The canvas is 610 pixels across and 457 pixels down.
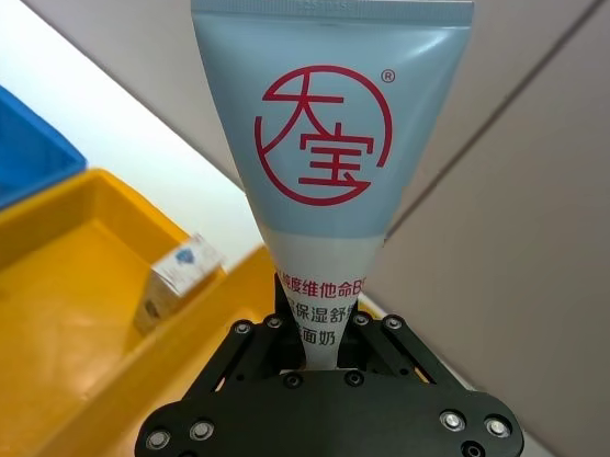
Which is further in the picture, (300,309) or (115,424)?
(115,424)

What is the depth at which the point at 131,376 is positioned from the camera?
0.317 meters

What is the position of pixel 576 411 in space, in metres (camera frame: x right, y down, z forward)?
(0.304, 0.205, 0.477)

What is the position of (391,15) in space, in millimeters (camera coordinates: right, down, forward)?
(21, -51, 104)

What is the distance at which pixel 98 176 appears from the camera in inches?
16.60

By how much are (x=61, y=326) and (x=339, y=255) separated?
1.157 ft

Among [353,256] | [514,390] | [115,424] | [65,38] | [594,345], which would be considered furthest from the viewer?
[65,38]

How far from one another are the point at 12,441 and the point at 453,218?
441 millimetres

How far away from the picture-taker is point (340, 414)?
0.108 m

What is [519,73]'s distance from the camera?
1.197ft

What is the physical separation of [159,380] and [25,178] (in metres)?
0.272

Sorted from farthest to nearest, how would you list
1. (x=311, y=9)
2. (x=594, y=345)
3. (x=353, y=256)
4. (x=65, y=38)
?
1. (x=65, y=38)
2. (x=594, y=345)
3. (x=353, y=256)
4. (x=311, y=9)

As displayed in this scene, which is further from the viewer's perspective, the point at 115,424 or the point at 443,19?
the point at 115,424

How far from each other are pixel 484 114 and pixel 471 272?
17.3 cm

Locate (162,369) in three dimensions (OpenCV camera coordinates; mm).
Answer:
(-121, 120, 361)

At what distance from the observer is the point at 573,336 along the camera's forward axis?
0.439 meters

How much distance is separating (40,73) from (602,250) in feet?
2.265

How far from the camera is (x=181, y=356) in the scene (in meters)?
0.379

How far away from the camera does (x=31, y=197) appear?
0.376m

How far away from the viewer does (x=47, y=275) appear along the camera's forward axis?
404mm

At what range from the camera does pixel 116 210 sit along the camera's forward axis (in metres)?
0.449

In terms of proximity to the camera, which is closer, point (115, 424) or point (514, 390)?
point (115, 424)

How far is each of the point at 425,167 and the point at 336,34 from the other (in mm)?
364
